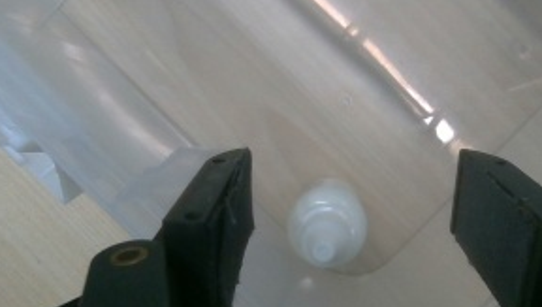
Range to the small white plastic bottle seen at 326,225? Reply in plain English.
The estimated depth of the small white plastic bottle seen at 326,225 from the camera is 20.2 cm.
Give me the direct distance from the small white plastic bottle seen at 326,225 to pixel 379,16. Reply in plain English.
Measured point to point, the small white plastic bottle seen at 326,225 and pixel 379,16 are 10.8 cm apart.
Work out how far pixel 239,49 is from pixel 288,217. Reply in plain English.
In the real scene, pixel 239,49 and pixel 288,217 are separated by 8.9 cm, point to point.
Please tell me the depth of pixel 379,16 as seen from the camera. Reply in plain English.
The camera sees pixel 379,16 at a depth of 20.1 cm.
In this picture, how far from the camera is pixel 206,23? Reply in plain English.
From where the picture was taken, pixel 206,23 is about 21.2 cm away.
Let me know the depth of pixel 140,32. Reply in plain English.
Pixel 140,32 lies at roughly 21.7 cm from the camera.
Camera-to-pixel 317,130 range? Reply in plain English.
Relative to the camera, pixel 317,130 sits at a depth of 20.7 cm.
